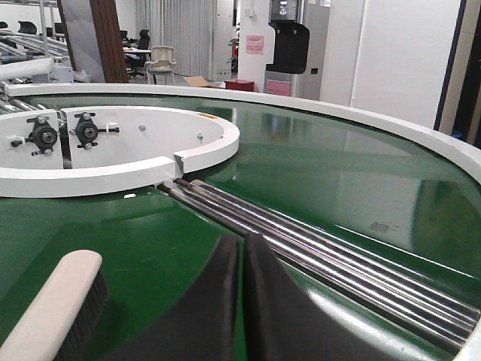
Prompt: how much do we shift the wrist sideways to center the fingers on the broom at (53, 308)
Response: 13.6 centimetres left

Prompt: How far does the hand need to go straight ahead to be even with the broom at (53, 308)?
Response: roughly 12.1 centimetres

